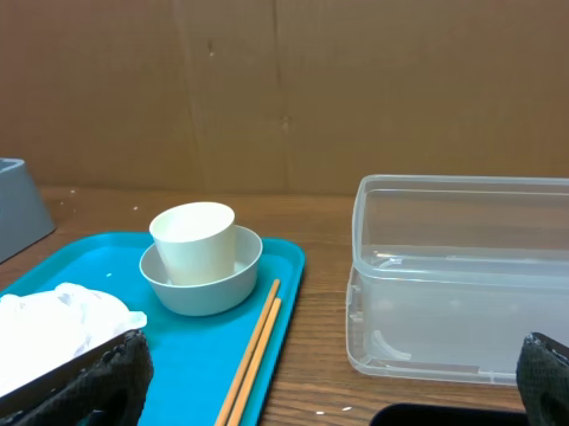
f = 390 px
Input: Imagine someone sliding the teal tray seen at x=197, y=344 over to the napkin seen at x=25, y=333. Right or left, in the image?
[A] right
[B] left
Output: B
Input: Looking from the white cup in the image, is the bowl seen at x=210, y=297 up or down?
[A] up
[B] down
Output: B
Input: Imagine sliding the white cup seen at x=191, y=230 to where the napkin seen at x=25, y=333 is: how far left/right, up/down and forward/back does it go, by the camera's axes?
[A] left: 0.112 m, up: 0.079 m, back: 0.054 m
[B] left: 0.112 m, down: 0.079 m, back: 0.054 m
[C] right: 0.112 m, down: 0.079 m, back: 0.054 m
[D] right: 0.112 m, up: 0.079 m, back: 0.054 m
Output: B
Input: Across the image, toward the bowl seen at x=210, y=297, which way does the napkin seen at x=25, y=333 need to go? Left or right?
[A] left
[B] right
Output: B
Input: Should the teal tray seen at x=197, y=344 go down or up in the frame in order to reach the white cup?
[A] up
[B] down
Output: A
